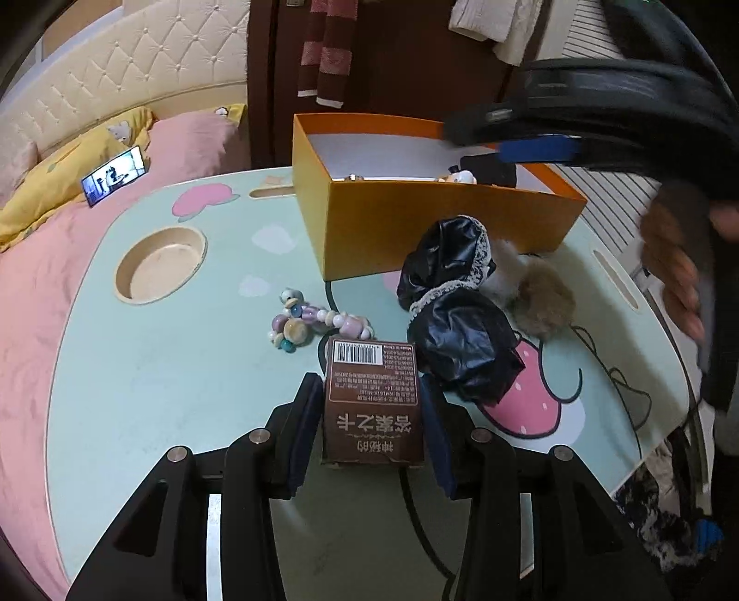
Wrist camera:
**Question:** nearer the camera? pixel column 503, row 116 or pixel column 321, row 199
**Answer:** pixel column 503, row 116

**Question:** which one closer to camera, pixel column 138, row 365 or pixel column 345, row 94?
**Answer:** pixel column 138, row 365

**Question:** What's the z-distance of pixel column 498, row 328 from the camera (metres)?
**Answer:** 0.116

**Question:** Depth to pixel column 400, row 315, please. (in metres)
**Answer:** 0.159

